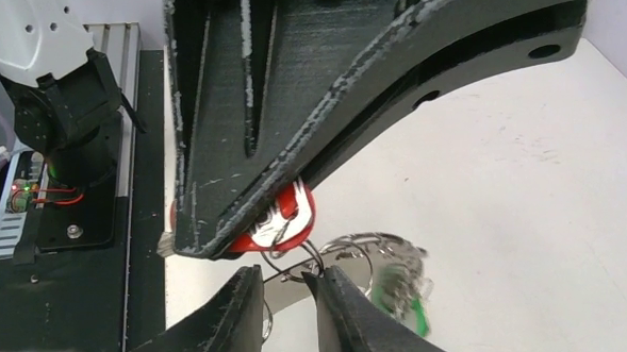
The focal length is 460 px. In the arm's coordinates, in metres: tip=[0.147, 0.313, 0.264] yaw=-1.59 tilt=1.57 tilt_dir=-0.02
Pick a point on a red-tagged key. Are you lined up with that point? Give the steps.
Red-tagged key: pixel (277, 224)
Where the gripper would land if it went straight down: (289, 276)
Offset right in the picture ≈ -0.005 m
Offset up in the picture ≈ 0.001 m
Picture right, in the arm's axes = (cos(yaw), sin(yaw)) = (cos(-1.59), sin(-1.59)) = (-0.019, -1.000)
Picture up, in the arm's axes = (-sin(yaw), cos(yaw)) = (1.000, -0.019)
Move = offset right × picture right + offset up × picture up = -0.005 × (-0.019, -1.000) + 0.001 × (1.000, -0.019) = (0.001, 0.005) m
Target = tip + move = (0.147, 0.313) + (0.001, 0.005) = (0.148, 0.318) m
Length of the move = √(0.001² + 0.005²) = 0.005 m
Lined up (within 0.02 m)? 0.005 < 0.02, so yes
